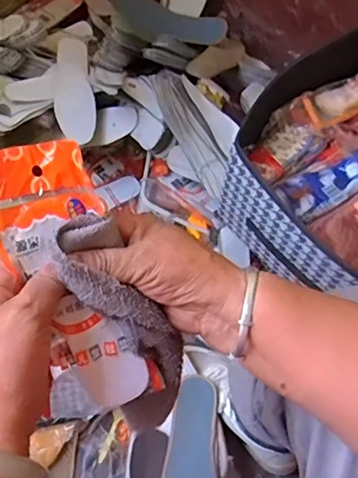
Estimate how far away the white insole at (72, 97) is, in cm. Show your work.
Edge pixels: (71, 37), (78, 144)
Actual size ≈ 19.2 cm
Size in pixels = √((78 − 71)² + (144 − 37)²) = 107 px
Focal length ≈ 510 px
Depth = focal length × actual size / size in pixels = 510 × 19.2 / 107 = 91.5 cm
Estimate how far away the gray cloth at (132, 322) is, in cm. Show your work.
Edge pixels: (74, 218), (167, 417)
Actual size ≈ 15.0 cm
Size in pixels = √((167 − 74)² + (417 − 218)²) = 220 px
Depth = focal length × actual size / size in pixels = 510 × 15.0 / 220 = 34.8 cm
